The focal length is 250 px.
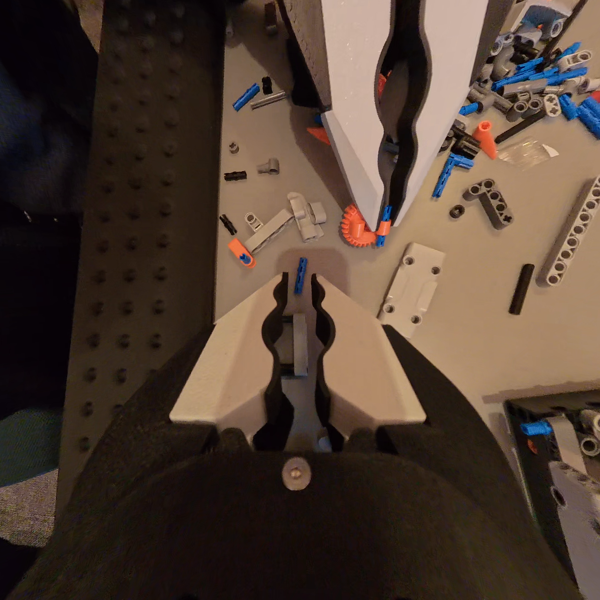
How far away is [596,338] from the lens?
142 mm

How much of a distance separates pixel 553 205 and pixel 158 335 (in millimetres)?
256

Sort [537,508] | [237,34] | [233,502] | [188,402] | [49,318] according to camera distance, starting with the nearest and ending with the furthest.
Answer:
[233,502] → [188,402] → [537,508] → [49,318] → [237,34]

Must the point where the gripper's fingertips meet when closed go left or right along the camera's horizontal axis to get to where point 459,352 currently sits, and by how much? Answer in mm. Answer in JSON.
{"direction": "right", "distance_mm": 96}

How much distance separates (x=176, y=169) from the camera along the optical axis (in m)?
0.17

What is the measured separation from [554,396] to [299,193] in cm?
19.4

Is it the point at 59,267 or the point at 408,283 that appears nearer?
the point at 408,283

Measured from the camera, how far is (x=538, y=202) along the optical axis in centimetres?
15.4

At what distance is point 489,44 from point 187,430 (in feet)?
0.57

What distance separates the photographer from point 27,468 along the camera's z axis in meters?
0.27

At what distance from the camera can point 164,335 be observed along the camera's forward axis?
0.16 m

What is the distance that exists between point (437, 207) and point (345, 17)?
11.1 cm

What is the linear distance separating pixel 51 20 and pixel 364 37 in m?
0.24

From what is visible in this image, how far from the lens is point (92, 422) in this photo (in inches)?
6.23

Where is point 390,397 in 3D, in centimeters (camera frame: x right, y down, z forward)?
(2.5, 2.7, 6.8)

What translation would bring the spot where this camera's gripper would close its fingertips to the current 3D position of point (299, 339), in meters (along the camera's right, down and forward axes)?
(-0.001, 0.040, 0.007)

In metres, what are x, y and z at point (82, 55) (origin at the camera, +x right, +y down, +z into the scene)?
(-0.172, -0.194, 0.200)

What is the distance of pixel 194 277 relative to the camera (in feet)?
0.55

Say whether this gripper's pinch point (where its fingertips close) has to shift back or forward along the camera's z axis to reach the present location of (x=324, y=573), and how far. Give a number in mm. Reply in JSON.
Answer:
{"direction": "back", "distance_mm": 114}

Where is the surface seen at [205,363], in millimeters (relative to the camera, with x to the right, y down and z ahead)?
(-29, 20, 78)

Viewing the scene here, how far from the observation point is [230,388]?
7.0 cm

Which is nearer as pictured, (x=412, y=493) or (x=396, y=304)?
(x=412, y=493)

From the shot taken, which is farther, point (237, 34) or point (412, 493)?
point (237, 34)

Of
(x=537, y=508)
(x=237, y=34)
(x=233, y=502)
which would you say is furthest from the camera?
(x=237, y=34)

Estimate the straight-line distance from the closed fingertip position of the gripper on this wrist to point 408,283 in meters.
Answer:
0.07

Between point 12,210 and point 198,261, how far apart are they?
0.394ft

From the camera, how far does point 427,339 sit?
0.15 metres
